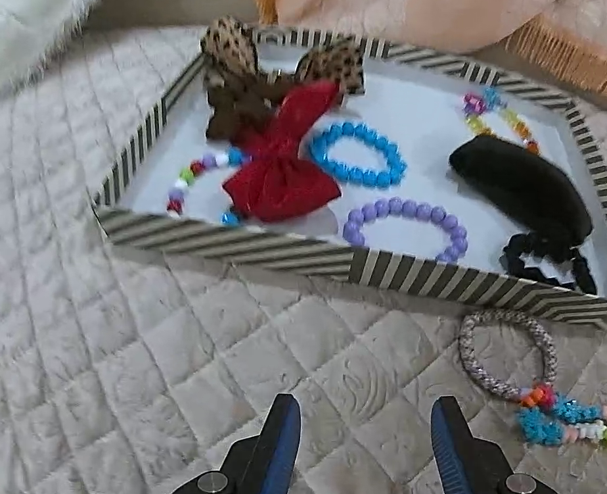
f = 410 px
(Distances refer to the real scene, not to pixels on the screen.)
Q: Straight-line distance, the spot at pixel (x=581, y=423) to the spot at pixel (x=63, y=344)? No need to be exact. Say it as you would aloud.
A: Twenty-nine centimetres
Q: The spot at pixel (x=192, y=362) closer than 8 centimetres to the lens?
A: No
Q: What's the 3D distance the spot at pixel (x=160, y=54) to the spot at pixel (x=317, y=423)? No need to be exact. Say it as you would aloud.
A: Thirty-nine centimetres
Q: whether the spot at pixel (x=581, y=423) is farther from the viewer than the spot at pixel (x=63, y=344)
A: No
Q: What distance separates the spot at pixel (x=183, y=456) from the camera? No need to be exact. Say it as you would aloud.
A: Sixteen centimetres
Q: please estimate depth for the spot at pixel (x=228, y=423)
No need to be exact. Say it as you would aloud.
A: Seventeen centimetres
